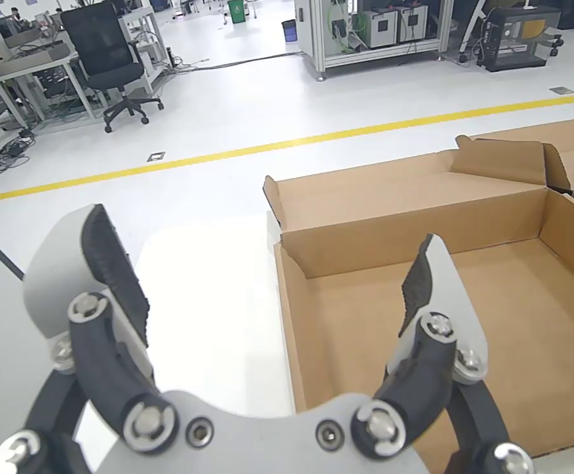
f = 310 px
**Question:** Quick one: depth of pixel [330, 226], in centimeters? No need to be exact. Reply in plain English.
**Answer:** Pixel [330, 226] lies at roughly 35 centimeters from the camera.

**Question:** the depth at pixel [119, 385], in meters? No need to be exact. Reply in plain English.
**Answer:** The range from the camera to pixel [119, 385] is 0.07 meters.

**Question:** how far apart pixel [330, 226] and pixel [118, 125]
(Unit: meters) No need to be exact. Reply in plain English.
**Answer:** The actual distance between pixel [330, 226] and pixel [118, 125] is close to 3.09 meters.

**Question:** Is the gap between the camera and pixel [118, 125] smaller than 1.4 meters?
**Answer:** no

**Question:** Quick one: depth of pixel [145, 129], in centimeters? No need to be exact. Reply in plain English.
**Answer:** Measured from the camera, pixel [145, 129] is 258 centimeters away.

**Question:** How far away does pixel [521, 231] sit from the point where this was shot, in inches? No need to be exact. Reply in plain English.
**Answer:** Seen from the camera, pixel [521, 231] lies at a depth of 15 inches.

